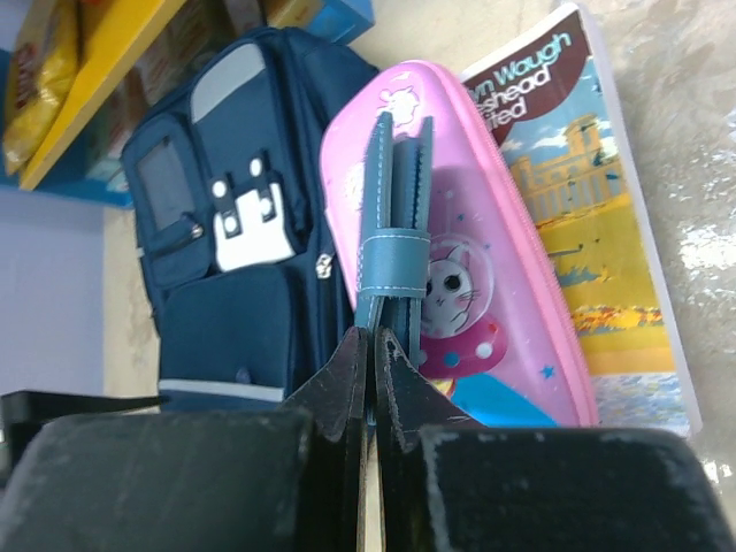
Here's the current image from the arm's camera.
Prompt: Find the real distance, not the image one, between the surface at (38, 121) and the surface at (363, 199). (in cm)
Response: 53.3

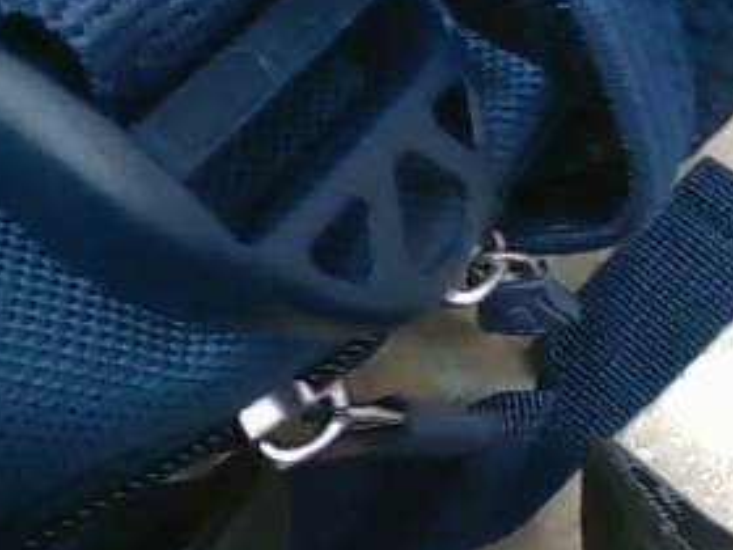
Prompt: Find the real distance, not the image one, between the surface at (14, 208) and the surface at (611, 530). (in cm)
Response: 7.8

